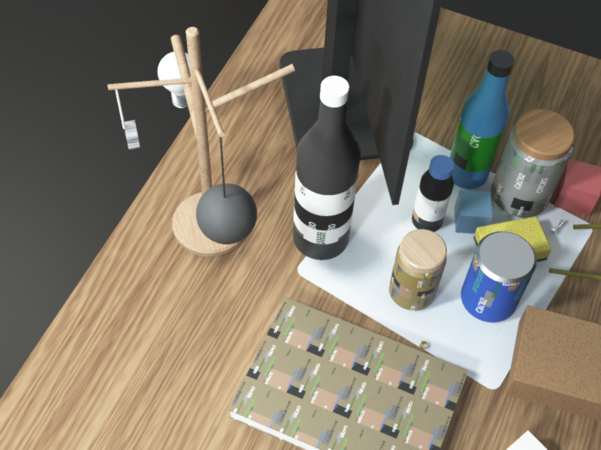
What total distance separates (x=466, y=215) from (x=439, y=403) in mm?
265

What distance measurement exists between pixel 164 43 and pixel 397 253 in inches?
60.50

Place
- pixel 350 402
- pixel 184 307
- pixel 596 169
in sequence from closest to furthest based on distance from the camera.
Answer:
1. pixel 350 402
2. pixel 184 307
3. pixel 596 169

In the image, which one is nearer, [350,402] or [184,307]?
[350,402]

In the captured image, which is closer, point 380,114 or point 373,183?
point 380,114

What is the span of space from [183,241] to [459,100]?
478mm

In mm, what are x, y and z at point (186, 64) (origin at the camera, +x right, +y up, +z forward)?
(-142, 201, 1140)

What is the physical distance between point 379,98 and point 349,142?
0.091 metres

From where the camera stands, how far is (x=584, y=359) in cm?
109.9

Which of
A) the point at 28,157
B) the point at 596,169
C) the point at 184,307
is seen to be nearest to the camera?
the point at 184,307

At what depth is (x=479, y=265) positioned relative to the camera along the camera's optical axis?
3.598 ft

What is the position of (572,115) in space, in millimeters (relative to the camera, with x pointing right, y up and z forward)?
(407, 164, 1372)

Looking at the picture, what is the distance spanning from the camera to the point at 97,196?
219.5 centimetres

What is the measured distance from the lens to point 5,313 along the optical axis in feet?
6.614

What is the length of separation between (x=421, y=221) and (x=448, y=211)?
0.057 metres

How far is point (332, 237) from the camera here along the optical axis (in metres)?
1.175

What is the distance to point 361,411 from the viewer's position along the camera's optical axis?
108.0 cm

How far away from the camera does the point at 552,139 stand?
116.0 cm

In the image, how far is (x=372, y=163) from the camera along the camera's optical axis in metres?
1.311

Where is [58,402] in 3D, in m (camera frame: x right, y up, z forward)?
(-0.290, -0.213, 1.098)

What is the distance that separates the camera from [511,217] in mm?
1266

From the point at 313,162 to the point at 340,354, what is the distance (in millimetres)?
241
